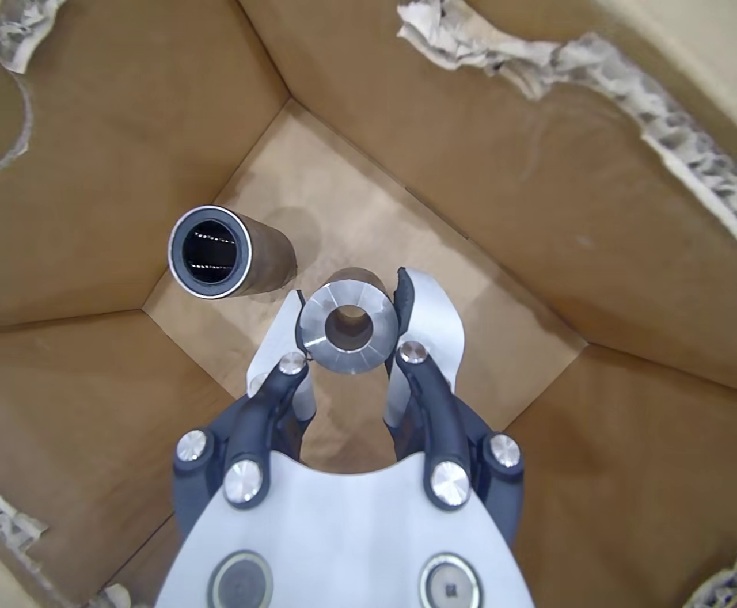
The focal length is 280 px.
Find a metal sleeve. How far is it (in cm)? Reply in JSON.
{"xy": [321, 342], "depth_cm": 10.2}
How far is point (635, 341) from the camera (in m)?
0.130
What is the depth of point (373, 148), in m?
0.179
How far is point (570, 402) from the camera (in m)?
0.164
